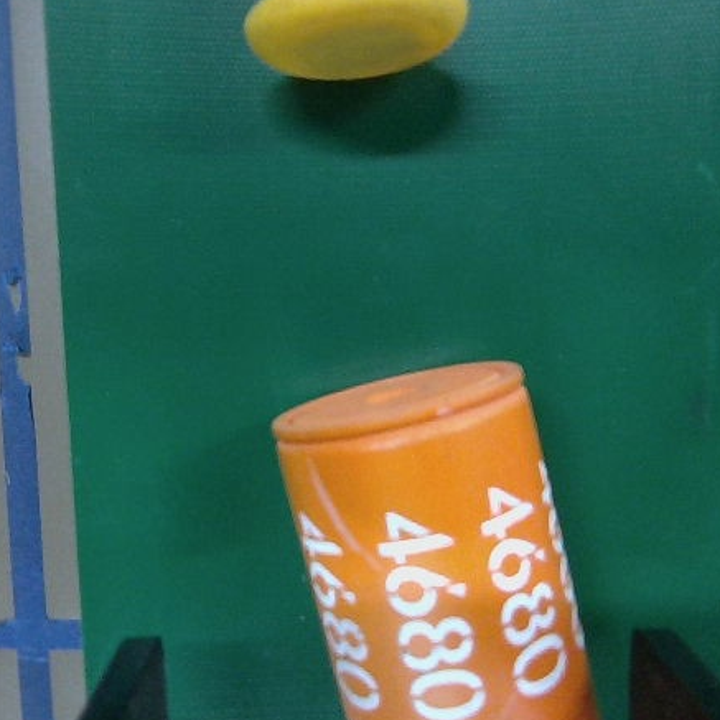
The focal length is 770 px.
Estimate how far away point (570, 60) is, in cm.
14.7
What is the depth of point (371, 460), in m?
0.120
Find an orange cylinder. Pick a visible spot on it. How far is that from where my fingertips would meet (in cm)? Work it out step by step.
Where the fingertips would meet: at (392, 651), depth ≈ 16.0 cm
Orange cylinder: at (419, 490), depth ≈ 12.0 cm
Ahead = object depth − fingertip depth = 12.0 − 16.0 = -4.0 cm
Right of the fingertips ≈ 0.1 cm
Down from the fingertips ≈ -4.0 cm
Distance = √(ahead² + right² + down²) = √((-4.0)² + 0.1² + (-4.0)²) = 5.7 cm
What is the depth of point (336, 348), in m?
0.156
